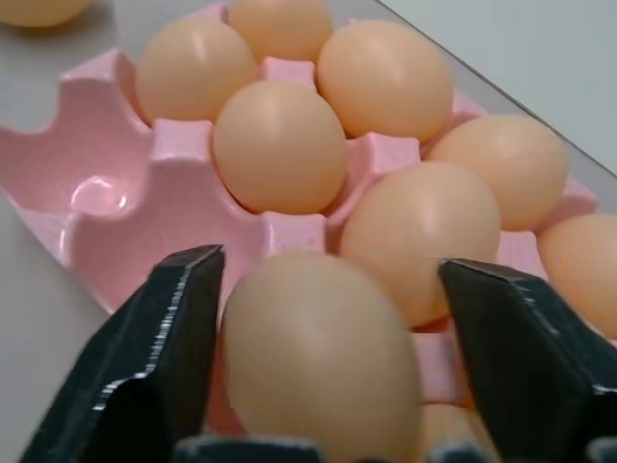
What's the distance to the egg at (324,363) from the camera position (cm)?

7.8

How far is the surface at (526,330) from me, looking through this camera (cm)?

7.0

Let me know the depth of the surface at (394,412). Give it in cm.

8.1

